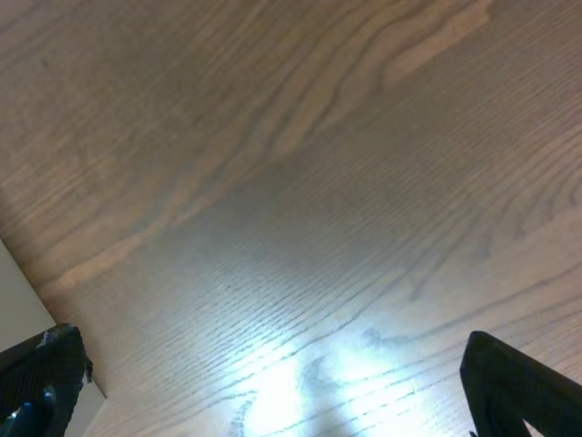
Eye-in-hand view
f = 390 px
How far off is the surface at <525, 101> from the surface at <16, 282>? Roughly is fine. ~47 cm
depth from camera for the surface at <525, 101>
Roughly is fine. ~34 cm
What's the depth to the surface at <361, 378>? Roughly is fine. ~39 cm
What is the distance between the surface at <227, 240> and the surface at <141, 284>, measured point to point? Roughly is fine. ~9 cm
